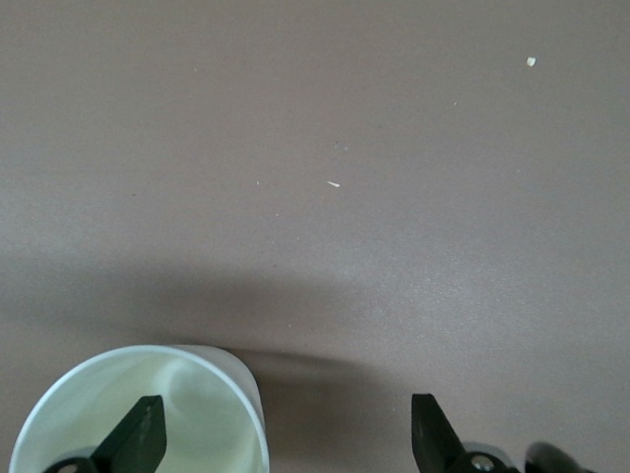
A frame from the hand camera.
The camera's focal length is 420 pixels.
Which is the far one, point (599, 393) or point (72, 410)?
point (599, 393)

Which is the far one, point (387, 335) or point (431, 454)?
point (387, 335)

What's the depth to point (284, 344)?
approx. 20.4 cm

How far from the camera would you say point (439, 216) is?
approx. 21.2 cm

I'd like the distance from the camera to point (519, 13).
approx. 22.7 cm

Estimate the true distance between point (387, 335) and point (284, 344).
approx. 5.1 cm

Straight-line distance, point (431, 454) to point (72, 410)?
approx. 11.8 cm

